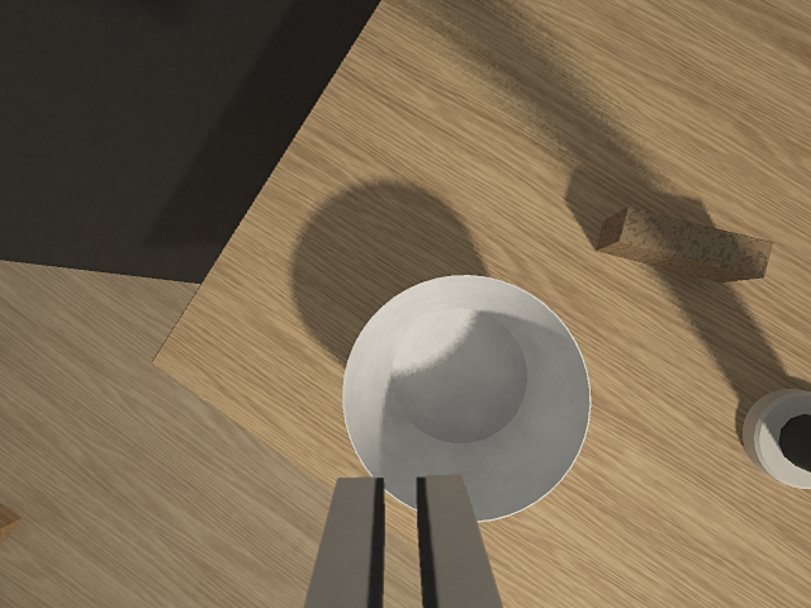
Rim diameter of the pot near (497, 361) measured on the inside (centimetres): 18.2
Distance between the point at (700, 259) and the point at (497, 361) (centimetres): 19.9
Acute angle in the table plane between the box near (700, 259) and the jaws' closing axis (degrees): 16
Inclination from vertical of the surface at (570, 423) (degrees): 9
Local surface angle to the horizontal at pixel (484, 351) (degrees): 0
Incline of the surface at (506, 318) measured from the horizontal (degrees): 78
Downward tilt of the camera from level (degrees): 85
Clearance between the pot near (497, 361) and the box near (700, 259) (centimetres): 10.3
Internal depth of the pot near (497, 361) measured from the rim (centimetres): 12.4
